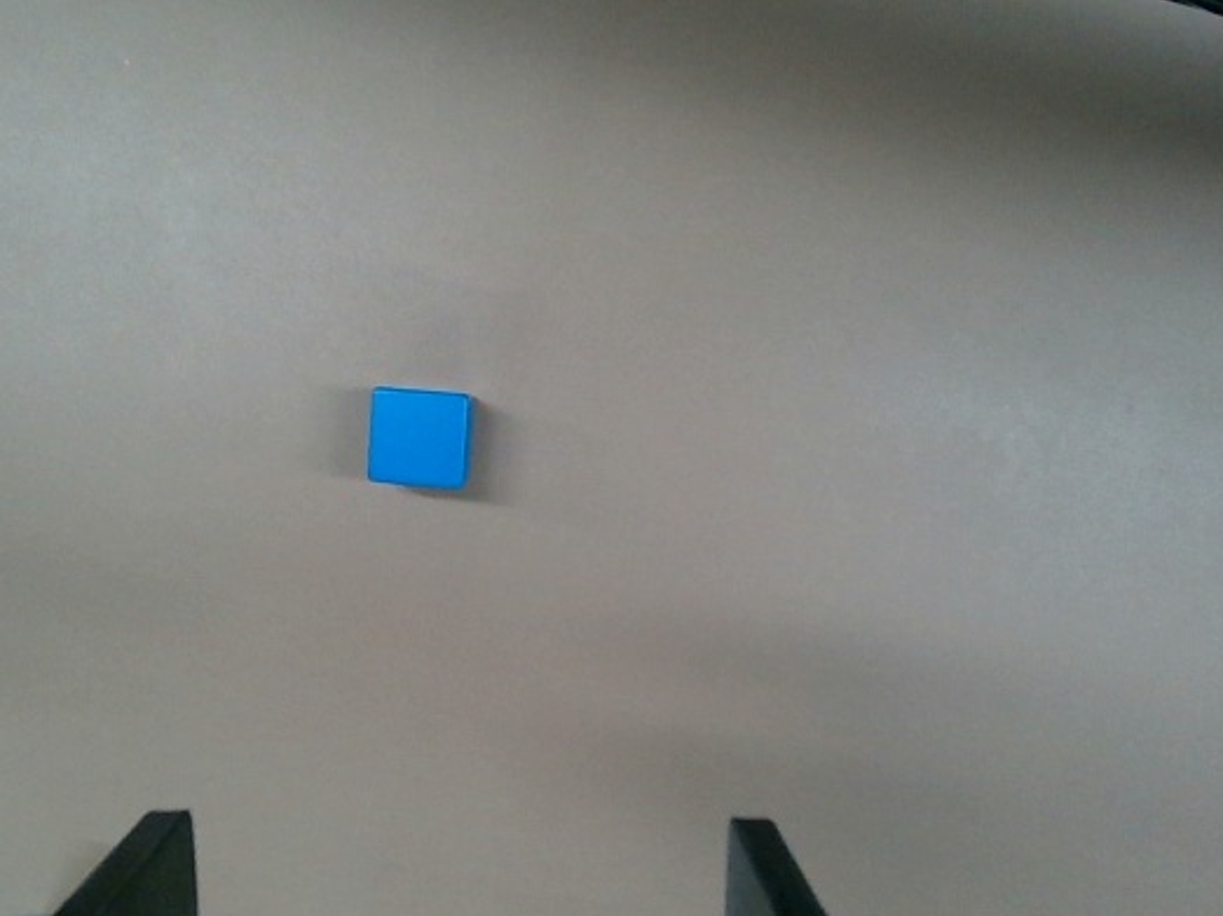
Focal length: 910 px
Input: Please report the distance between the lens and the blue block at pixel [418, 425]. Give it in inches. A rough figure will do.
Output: 18 in
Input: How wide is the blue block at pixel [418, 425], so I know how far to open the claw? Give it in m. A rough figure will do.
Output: 0.05 m
